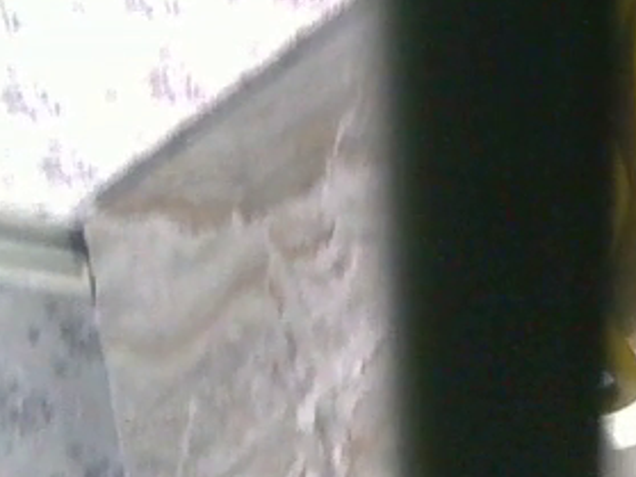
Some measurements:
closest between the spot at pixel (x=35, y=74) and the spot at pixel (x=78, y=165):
The spot at pixel (x=35, y=74).
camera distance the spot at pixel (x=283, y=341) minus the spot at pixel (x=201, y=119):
-8 cm.
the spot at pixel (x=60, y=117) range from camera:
62 cm.
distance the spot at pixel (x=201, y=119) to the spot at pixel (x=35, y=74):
11 cm.
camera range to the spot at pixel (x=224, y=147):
62 cm.
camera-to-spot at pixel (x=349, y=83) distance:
56 cm.
